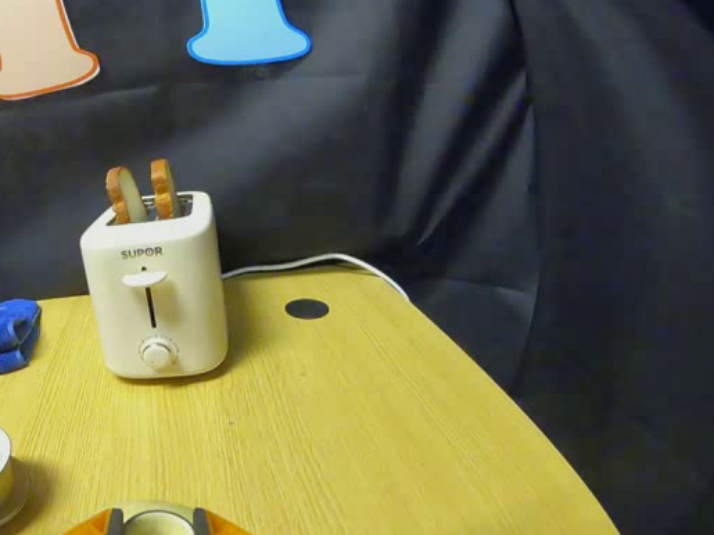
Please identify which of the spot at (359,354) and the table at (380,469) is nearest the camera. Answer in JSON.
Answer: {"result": "table at (380,469)"}
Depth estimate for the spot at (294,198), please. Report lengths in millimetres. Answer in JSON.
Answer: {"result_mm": 643}
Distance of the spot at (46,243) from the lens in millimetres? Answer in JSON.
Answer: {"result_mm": 555}
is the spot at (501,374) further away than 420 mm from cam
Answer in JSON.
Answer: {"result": true}
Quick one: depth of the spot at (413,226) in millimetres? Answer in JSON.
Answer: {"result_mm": 706}
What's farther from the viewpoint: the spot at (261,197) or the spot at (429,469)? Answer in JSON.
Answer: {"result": "spot at (261,197)"}
